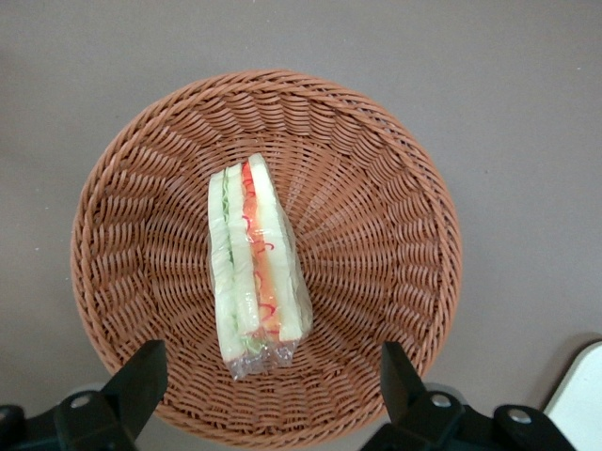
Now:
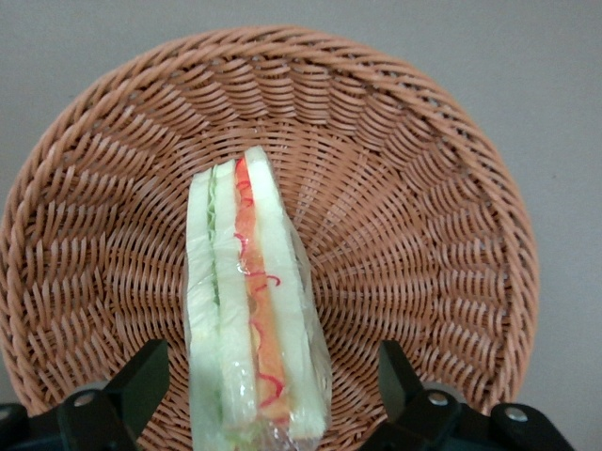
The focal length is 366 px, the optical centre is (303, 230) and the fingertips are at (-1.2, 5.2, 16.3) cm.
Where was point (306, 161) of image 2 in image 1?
[294, 163]
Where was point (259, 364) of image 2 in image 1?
[260, 297]
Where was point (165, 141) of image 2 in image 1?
[189, 150]
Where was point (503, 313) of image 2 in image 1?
[438, 273]
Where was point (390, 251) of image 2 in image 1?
[358, 230]
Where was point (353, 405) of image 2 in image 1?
[333, 349]
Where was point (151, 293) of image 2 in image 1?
[180, 264]
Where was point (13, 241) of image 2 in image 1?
[86, 224]
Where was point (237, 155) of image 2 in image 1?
[243, 159]
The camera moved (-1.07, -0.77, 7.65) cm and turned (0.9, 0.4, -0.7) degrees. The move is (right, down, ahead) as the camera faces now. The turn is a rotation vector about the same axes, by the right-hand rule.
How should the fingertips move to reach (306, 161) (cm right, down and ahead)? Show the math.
Same point in image 1: (294, 163)
Lens distortion: small
With the camera's turn undone = (294, 163) rotated by (-0.9, -0.4, 0.7) degrees = (292, 169)
Shift in x = 292 - 306 = -14 px
Pixels from centre = 292 - 303 = -11 px
Depth = (focal length · move right - pixels from centre · move ahead) / shift = (366 · (-1.07) - (-11) · 7.65) / (-14) = (-391.62 - (-84.15)) / (-14) = -307.47 / (-14) = 22.0 cm
Right of the camera = (x - centre x) · depth / focal length = (306 - 303) · 22.0 / 366 = 0.2 cm
Down from the camera = (y - centre y) · depth / focal length = (161 - 230) · 22.0 / 366 = -4.1 cm
Offset = (right, down, depth) - fingertips = (0.2, -4.1, 22.0) - (-1.2, 5.2, 16.3) = (1.4, -9.3, 5.7) cm
If I closed now, would that point be between the fingertips? no
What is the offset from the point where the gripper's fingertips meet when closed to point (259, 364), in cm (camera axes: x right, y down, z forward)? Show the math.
Same point in image 1: (260, 297)
Lens distortion: small
With the camera's turn undone = (260, 297) rotated by (-0.9, -0.4, 0.7) degrees = (256, 302)
Shift in y = 302 - 364 = -62 px
Pixels from centre = 302 - 230 = 72 px
Depth = (focal length · move down - pixels from centre · move ahead) / shift = (366 · (-0.77) - 72 · 7.65) / (-62) = (-281.82 - 550.8) / (-62) = -832.62 / (-62) = 13.4 cm
Right of the camera = (x - centre x) · depth / focal length = (259 - 303) · 13.4 / 366 = -1.6 cm
Down from the camera = (y - centre y) · depth / focal length = (364 - 230) · 13.4 / 366 = 4.9 cm
Offset = (right, down, depth) - fingertips = (-1.6, 4.9, 13.4) - (-1.2, 5.2, 16.3) = (-0.4, -0.3, -2.9) cm
If I closed now, would that point be between the fingertips? maybe
